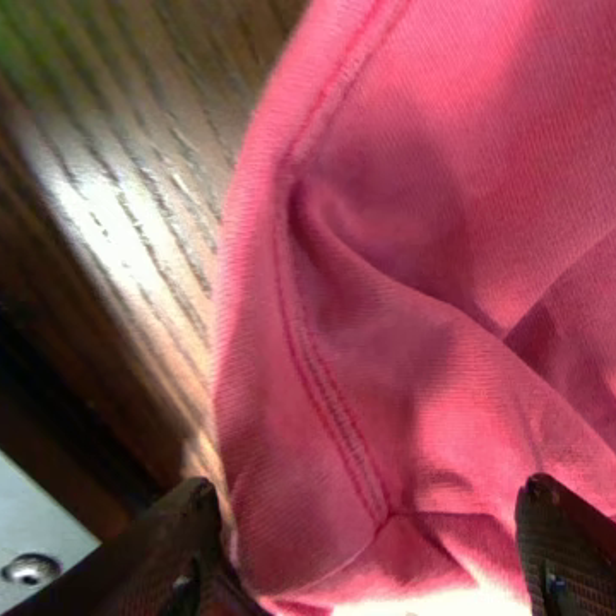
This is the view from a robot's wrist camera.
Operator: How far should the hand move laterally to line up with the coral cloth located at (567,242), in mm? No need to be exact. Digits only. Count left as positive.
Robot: -39
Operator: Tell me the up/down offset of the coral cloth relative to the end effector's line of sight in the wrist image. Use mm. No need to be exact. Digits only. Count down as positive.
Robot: -37
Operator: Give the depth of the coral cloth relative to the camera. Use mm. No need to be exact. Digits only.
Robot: 106
